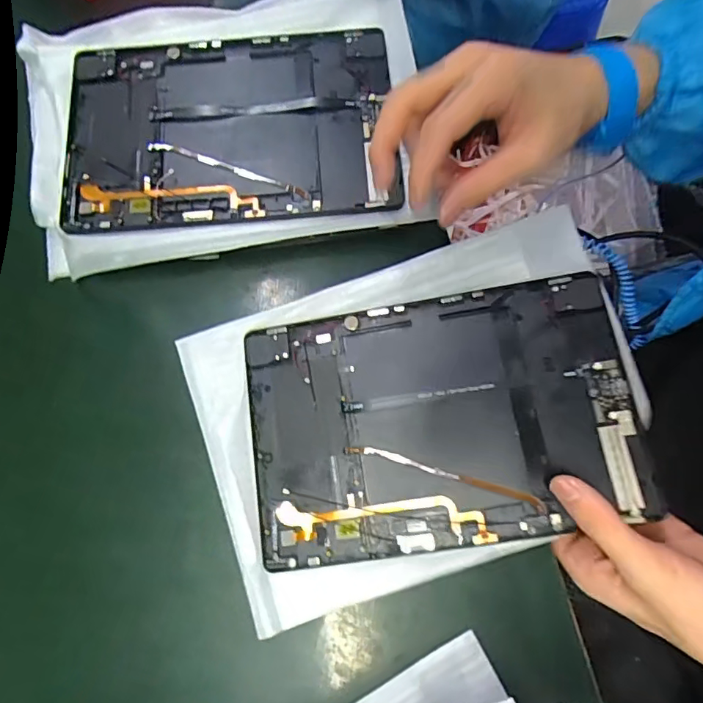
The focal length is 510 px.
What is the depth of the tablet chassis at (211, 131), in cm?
38.4
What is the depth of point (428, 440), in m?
0.322
